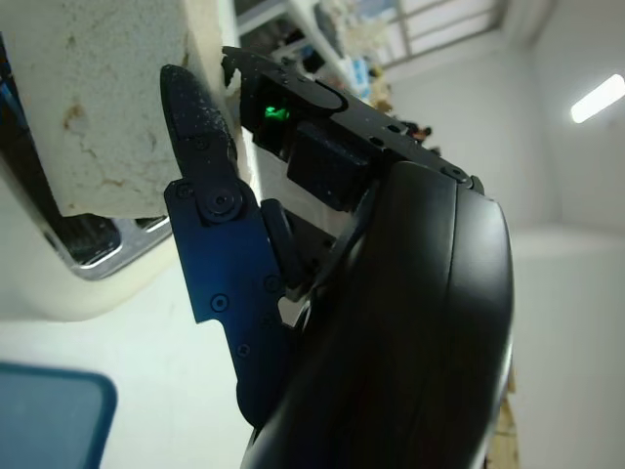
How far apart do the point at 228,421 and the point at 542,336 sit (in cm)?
337.2

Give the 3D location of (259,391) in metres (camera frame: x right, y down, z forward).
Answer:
(-0.010, 0.037, 0.068)

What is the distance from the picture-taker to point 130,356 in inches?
12.90

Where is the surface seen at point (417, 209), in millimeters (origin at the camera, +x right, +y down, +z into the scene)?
(25, -4, 64)

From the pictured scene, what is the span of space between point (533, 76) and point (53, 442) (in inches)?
199.93

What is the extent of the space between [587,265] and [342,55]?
2.92m

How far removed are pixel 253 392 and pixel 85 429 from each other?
32.7 centimetres

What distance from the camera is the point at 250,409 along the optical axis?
6.7 cm

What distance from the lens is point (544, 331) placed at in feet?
8.95

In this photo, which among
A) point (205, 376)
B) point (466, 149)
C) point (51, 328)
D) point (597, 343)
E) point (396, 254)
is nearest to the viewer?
point (396, 254)

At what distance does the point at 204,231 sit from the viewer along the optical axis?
7.5cm

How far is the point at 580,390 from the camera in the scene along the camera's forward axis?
249.9cm

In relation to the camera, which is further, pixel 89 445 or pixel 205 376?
pixel 205 376

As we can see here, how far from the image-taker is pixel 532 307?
280.4 centimetres

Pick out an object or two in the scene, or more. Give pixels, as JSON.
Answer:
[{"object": "bread", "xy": [98, 98]}]

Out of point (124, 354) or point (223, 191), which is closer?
point (223, 191)

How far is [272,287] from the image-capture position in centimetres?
7.2

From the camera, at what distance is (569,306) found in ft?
8.71
